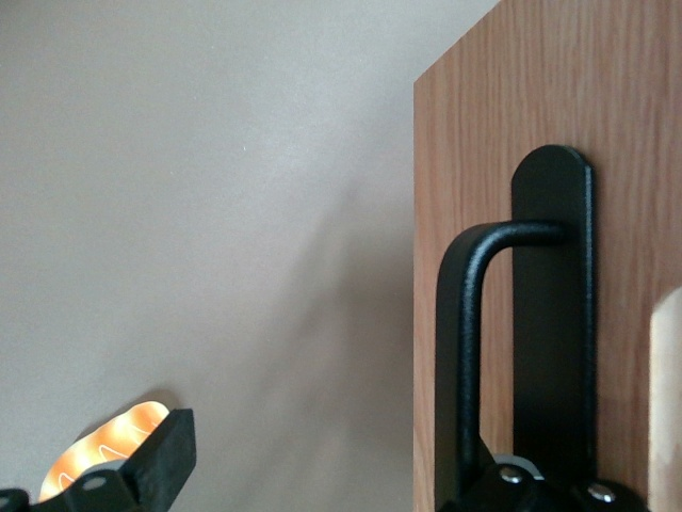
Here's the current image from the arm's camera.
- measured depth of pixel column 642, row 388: 93 millimetres
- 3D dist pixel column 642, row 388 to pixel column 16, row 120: 395 millimetres
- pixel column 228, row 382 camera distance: 344 millimetres
